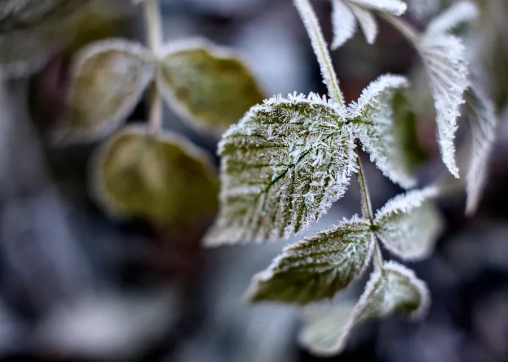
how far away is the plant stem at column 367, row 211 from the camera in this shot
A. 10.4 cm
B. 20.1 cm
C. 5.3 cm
B. 20.1 cm
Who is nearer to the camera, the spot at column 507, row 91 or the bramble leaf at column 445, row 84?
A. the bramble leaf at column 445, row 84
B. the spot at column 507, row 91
A. the bramble leaf at column 445, row 84
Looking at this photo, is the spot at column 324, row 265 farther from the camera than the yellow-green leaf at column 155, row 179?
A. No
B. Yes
A. No
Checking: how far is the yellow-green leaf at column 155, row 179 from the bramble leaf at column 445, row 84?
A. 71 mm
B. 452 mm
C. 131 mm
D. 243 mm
C. 131 mm
